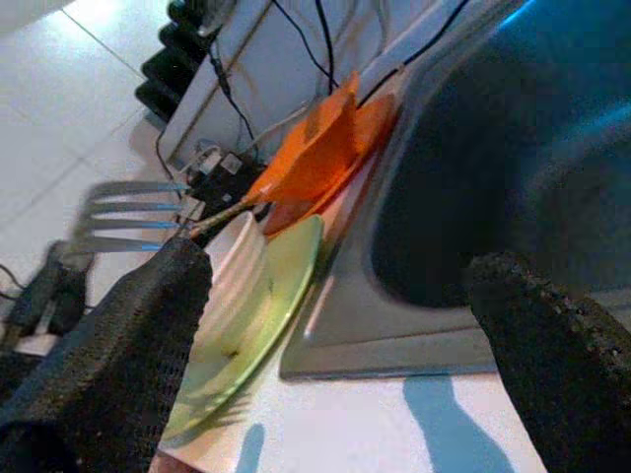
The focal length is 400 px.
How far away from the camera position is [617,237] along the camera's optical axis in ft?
1.051

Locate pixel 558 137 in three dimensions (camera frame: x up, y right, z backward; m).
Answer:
(0.095, 0.245, -0.395)

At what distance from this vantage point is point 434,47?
46.6 cm

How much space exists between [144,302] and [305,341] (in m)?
0.199

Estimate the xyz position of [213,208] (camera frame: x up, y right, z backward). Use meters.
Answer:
(0.046, -0.197, -0.769)

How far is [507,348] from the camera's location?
8.3 centimetres

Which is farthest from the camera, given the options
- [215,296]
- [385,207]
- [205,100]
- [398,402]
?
[205,100]

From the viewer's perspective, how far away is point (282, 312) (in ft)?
0.943

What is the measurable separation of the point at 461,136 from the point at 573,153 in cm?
11.5

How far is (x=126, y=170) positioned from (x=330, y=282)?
0.732 meters

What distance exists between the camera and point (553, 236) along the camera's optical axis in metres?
0.367

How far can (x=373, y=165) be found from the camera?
0.380 m

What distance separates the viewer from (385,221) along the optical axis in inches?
12.28

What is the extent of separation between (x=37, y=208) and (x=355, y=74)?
0.675 meters

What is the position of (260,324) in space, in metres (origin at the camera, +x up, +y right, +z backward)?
(-0.071, -0.041, -0.304)

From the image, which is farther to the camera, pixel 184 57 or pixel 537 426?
pixel 184 57

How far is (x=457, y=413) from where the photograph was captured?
0.139m

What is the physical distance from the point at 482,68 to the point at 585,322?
384 millimetres

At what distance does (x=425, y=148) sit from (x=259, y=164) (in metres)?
0.463

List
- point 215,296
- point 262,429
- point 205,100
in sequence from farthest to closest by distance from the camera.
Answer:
point 205,100
point 215,296
point 262,429

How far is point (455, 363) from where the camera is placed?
6.00 inches

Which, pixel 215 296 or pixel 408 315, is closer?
pixel 408 315

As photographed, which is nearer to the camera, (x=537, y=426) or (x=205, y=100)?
(x=537, y=426)
